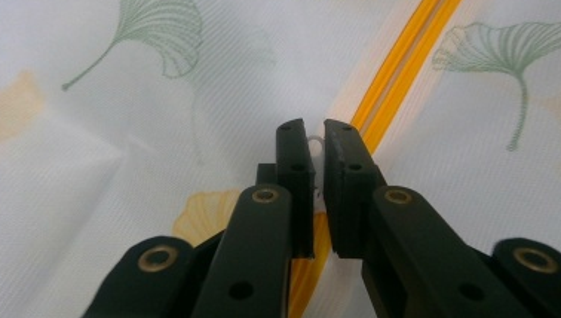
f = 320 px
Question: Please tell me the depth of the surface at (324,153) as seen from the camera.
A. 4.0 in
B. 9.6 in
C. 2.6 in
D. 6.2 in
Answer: A

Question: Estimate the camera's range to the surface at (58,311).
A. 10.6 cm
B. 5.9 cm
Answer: A

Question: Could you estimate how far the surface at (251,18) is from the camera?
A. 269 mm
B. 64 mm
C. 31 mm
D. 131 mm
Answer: D

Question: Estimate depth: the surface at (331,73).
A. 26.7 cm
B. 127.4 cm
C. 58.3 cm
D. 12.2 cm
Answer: D

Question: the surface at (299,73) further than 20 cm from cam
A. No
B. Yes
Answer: A

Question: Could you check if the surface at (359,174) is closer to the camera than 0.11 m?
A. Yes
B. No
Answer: A

